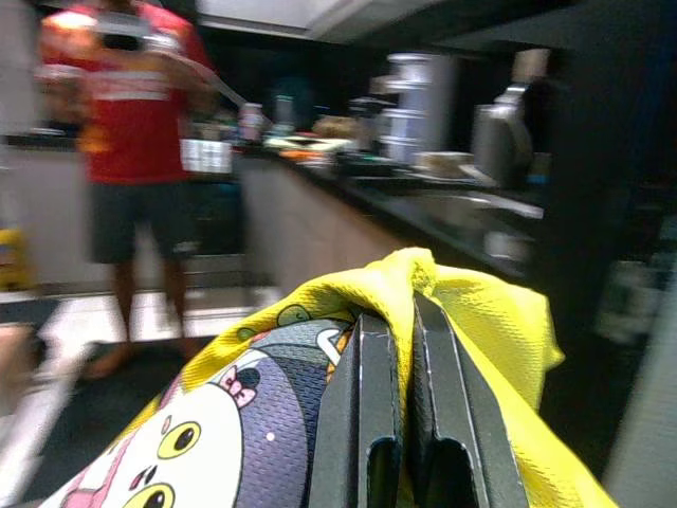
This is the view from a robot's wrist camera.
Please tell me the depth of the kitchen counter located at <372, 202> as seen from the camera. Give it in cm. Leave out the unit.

90.8

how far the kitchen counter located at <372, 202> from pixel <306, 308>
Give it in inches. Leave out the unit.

31.9

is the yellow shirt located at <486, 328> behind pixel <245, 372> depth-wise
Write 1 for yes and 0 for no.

1

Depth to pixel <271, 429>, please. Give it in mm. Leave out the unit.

81

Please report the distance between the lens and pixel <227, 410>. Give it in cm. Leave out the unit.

8.8

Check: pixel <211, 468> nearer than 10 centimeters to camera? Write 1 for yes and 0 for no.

1

